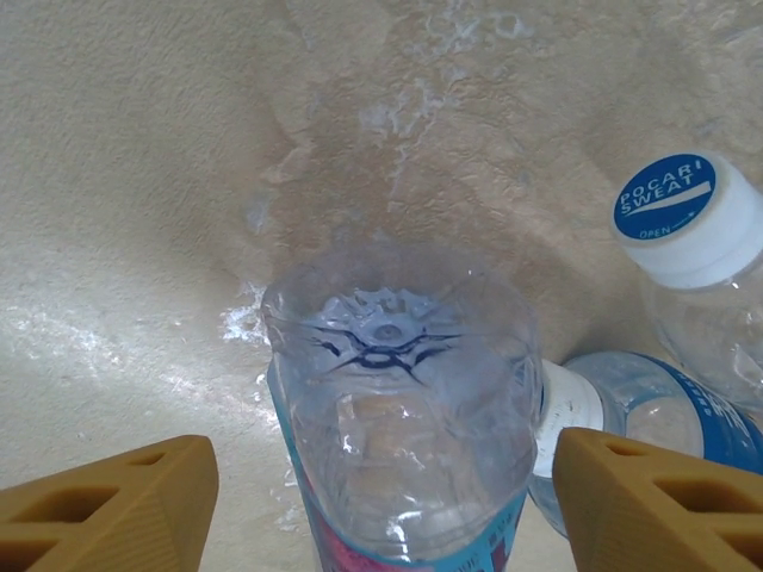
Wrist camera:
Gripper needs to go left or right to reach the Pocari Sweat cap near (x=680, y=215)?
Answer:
right
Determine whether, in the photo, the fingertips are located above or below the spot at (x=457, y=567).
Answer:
above
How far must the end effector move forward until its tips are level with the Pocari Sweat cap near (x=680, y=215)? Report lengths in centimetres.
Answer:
3.8 cm
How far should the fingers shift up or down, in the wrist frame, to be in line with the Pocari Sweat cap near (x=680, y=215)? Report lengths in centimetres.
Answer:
up 3.8 cm
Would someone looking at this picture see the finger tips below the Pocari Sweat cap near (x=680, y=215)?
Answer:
yes
